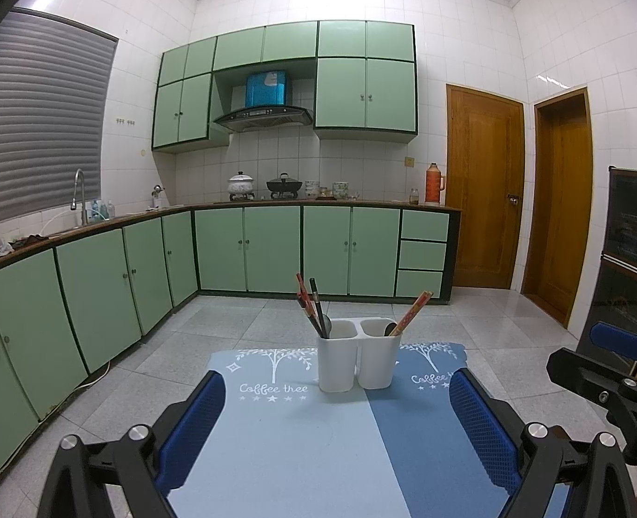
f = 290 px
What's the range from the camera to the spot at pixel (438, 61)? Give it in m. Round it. approx. 2.13 m
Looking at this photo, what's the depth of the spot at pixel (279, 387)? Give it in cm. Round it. approx. 50 cm
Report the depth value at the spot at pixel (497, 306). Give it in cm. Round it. approx. 212 cm
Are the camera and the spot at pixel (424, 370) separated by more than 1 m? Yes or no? no
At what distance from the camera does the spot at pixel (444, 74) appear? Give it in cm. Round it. approx. 216 cm
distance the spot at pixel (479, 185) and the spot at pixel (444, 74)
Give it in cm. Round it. approx. 118 cm
